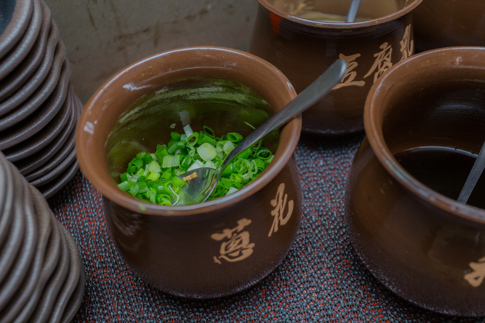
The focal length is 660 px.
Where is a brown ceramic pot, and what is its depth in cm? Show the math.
Position in the image: (206, 226)
Endpoints: (151, 57), (235, 292)
Apparent size = √((235 − 151)² + (292 − 57)²) = 250 px
Real size ≈ 14.2 cm
Depth = focal length × real size / apparent size = 660 × 14.2 / 250 = 37.5 cm
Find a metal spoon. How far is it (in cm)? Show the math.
Position in the image: (274, 121)
Endpoints: (172, 204), (345, 65)
Apparent size = √((345 − 172)² + (204 − 65)²) = 222 px
Real size ≈ 12.8 cm
Depth = focal length × real size / apparent size = 660 × 12.8 / 222 = 38.1 cm
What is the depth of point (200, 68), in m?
0.407
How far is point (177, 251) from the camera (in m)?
0.362
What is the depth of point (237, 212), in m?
0.352
